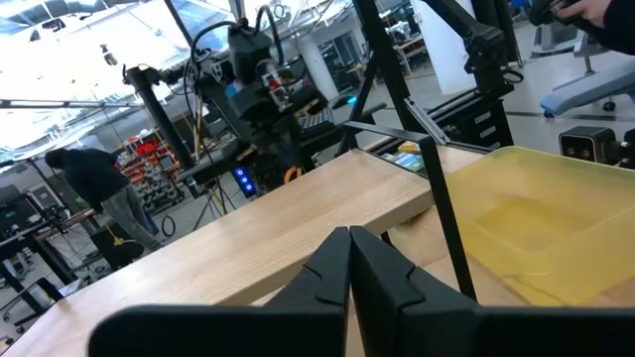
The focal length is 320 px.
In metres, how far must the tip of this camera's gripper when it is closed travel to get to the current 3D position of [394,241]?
0.34

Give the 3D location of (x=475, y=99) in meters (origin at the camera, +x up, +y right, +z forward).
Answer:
(0.202, 0.384, 0.789)

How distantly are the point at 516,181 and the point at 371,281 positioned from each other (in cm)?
39.6

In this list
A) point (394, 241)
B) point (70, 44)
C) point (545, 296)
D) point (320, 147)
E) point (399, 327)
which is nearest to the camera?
point (399, 327)

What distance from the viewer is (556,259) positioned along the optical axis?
250 millimetres

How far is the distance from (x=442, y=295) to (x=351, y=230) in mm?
42

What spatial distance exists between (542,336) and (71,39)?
187.94 inches

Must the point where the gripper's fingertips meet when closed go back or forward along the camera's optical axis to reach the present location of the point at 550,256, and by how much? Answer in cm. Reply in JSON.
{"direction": "forward", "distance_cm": 14.0}

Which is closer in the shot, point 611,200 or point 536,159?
point 611,200

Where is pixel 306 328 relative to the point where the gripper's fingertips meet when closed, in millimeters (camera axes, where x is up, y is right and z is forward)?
(3, -12, -75)

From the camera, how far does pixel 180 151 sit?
1.11m

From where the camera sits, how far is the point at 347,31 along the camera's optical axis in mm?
4068

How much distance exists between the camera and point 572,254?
0.818 ft

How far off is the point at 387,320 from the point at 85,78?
15.317 ft

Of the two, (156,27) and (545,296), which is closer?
(545,296)

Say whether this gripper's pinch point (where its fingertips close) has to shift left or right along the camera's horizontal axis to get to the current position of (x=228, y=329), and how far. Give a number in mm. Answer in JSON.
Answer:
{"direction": "left", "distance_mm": 20}

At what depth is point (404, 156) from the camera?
69.0cm

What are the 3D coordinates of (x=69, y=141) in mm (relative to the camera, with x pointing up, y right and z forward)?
(478, -2979, 3780)

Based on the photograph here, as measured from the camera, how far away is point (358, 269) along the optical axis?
87mm

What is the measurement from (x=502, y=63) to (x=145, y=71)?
3.460ft

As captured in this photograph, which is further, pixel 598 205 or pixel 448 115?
pixel 448 115

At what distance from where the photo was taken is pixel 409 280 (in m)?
0.07

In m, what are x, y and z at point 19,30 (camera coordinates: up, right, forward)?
(1.623, -3.229, 3.422)

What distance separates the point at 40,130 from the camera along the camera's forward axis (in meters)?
3.66

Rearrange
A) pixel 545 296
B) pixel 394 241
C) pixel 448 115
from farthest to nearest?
1. pixel 448 115
2. pixel 394 241
3. pixel 545 296

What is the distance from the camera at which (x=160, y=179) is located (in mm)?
4160

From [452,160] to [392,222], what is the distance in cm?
44.5
